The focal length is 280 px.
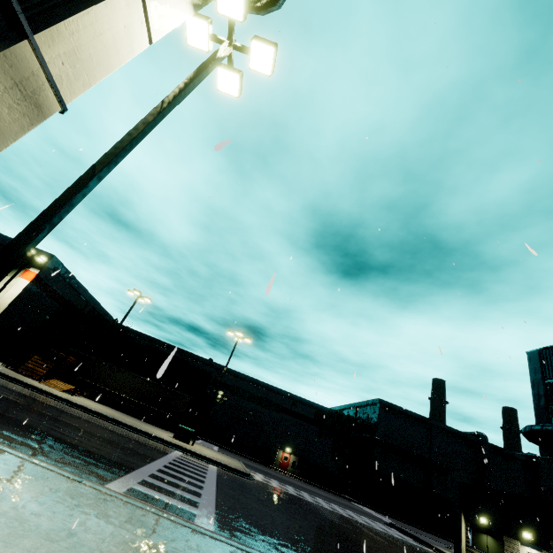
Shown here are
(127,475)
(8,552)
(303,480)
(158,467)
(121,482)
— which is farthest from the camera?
(303,480)

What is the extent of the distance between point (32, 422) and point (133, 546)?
926 centimetres

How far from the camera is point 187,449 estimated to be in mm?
19032

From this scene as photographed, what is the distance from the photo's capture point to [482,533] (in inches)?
839

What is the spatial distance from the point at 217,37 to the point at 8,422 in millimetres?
12863

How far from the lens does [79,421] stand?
14392 mm

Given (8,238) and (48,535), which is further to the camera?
(8,238)

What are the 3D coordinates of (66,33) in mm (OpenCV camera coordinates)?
(-2979, -3452, 3990)

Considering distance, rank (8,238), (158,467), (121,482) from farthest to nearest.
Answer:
(8,238) → (158,467) → (121,482)

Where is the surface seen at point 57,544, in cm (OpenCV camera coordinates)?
(-258, 317, 335)

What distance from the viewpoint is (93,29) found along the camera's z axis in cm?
434

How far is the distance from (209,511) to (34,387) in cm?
1813

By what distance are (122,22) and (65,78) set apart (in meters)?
1.56

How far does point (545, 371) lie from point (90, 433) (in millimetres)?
29679

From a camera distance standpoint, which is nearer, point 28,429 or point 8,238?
point 28,429

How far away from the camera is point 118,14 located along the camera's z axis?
465cm

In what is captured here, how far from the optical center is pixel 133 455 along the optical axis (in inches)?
458

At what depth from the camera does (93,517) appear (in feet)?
14.3

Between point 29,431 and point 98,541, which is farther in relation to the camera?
point 29,431

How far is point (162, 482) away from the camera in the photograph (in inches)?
364

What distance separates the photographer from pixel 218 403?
46.1 meters

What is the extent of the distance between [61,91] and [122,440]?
50.7 feet

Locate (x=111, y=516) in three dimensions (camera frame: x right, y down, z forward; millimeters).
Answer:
(-2705, 3940, 4650)
